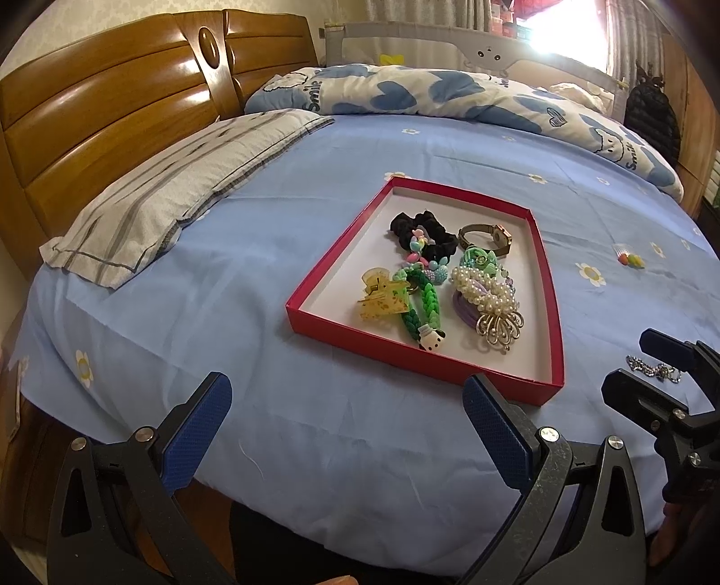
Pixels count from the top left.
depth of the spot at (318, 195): 15.7 in
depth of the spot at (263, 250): 12.2 in
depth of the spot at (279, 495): 5.4 in
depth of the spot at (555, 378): 6.0 in
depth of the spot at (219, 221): 14.5 in
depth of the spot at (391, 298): 8.1 in
